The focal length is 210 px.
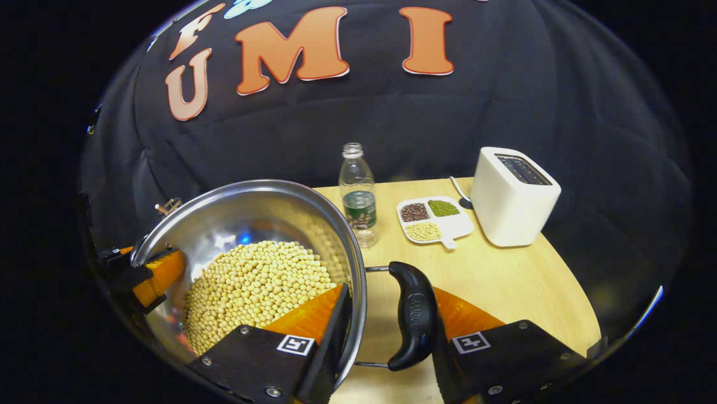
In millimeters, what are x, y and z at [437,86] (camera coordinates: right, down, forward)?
(218, -375, 469)

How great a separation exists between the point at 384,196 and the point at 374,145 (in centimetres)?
19.2

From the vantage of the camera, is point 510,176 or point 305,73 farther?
point 305,73

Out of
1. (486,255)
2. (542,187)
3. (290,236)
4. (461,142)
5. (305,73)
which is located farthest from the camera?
(461,142)

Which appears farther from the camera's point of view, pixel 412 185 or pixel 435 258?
pixel 412 185

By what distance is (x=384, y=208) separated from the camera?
493mm

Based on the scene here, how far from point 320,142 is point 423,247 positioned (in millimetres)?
445

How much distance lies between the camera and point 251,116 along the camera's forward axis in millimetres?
516

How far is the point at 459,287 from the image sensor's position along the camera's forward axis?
278 mm

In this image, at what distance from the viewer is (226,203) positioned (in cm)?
19.2

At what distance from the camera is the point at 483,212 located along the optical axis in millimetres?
366

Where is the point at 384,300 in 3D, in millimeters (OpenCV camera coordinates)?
(37, 173, 282)

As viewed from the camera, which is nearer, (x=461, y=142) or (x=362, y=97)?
(x=362, y=97)

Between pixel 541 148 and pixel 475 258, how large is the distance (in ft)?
2.006

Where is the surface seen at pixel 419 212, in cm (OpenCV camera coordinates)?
(13.5, 2.8, 44.6)

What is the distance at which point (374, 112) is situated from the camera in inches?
21.05

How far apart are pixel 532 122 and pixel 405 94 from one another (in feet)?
1.583

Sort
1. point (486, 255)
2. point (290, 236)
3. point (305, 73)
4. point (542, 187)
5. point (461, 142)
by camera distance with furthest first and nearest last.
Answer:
point (461, 142) → point (305, 73) → point (486, 255) → point (542, 187) → point (290, 236)

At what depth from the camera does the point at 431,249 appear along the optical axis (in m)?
0.361

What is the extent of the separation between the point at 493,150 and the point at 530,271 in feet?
1.016

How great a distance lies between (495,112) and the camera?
19.52 inches

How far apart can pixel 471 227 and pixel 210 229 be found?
446 mm

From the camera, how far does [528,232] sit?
0.285 m
